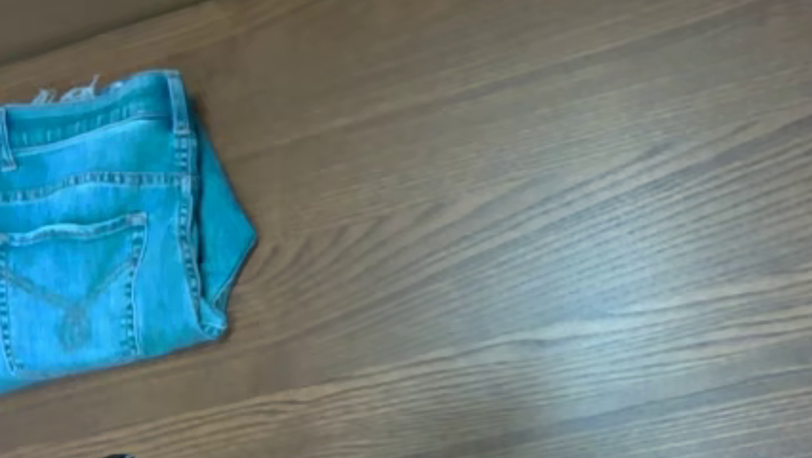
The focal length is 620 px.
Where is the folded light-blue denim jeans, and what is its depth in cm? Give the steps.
Location: (90, 224)
Endpoints: (64, 93), (126, 363)
Size in pixels = √((126 - 64)² + (363 - 93)²) = 277 px
Actual size ≈ 23.4 cm
Distance = focal length × actual size / size in pixels = 620 × 23.4 / 277 = 52.4 cm
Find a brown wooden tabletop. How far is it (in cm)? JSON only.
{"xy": [633, 254], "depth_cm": 48.3}
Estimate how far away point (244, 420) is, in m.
0.50
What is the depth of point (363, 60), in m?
0.55
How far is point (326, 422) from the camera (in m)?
0.49
